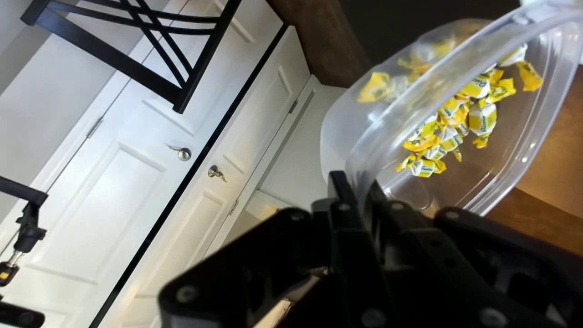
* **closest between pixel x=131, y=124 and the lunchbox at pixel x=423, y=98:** lunchbox at pixel x=423, y=98
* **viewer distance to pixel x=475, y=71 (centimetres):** 13.6
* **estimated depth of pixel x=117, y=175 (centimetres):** 175.6
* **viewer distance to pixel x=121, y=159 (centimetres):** 174.0
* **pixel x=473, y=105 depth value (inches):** 7.6
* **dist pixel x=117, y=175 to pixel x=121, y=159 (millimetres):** 90
